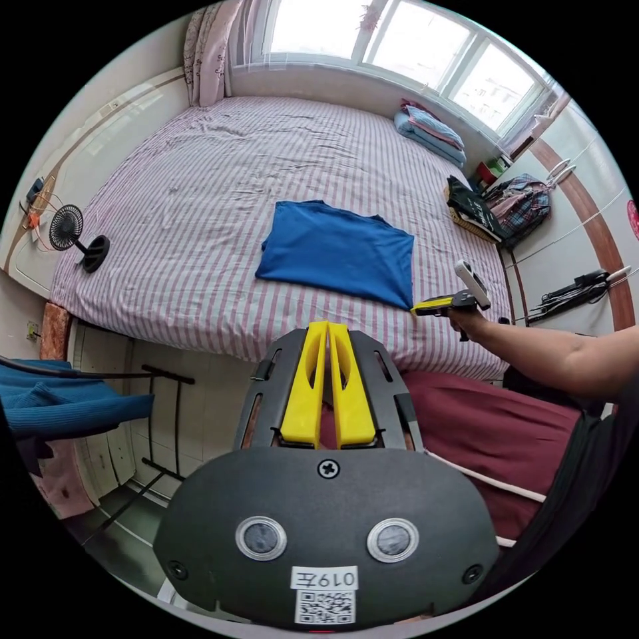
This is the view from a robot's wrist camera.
[request] depth check: point 421,210 vs point 321,307, which is farther
[reply] point 421,210
[request] Point 374,180 vs point 210,313: is the first one farther from the camera? True or false?
[reply] true
[request] Tell me how far into the scene point 290,311 sits, measured from the camera. Roughly is fine.
[reply] 0.56 m
[request] How much further from the lens than point 217,236 is point 431,213? Roughly is fine.
[reply] 0.22 m
[request] Point 217,236 and point 290,311: distance? Roughly is fine.
[reply] 0.41 m
